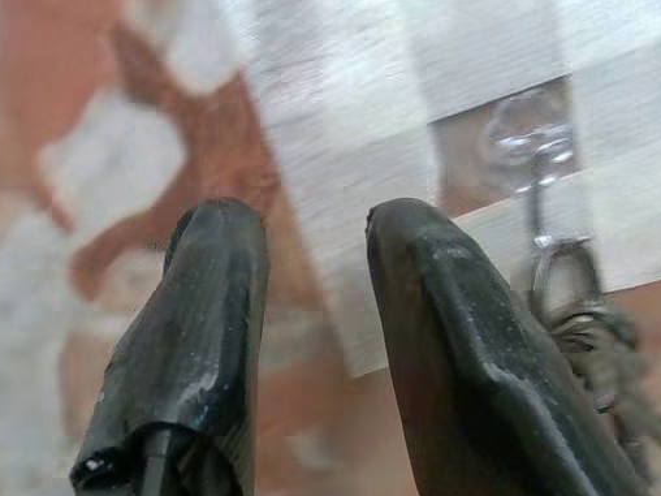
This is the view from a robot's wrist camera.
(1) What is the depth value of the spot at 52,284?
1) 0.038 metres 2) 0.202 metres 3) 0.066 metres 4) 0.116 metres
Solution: 4) 0.116 metres
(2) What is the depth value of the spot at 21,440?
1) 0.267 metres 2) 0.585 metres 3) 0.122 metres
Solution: 3) 0.122 metres
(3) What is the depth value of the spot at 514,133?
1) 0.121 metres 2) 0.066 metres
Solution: 1) 0.121 metres
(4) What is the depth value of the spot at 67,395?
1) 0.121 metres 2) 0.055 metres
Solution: 1) 0.121 metres
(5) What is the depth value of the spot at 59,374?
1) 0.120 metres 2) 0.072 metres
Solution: 1) 0.120 metres
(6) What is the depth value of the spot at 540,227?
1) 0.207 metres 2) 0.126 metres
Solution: 2) 0.126 metres
